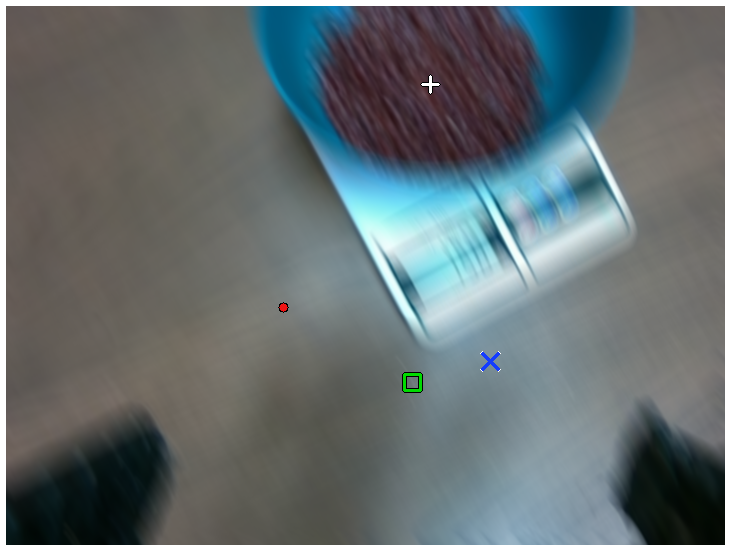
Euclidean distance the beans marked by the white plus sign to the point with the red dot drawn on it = 157 mm
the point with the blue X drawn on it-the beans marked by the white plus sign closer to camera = the beans marked by the white plus sign
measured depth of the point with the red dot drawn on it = 309 mm
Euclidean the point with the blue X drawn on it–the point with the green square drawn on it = 50 mm
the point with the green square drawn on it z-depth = 299 mm
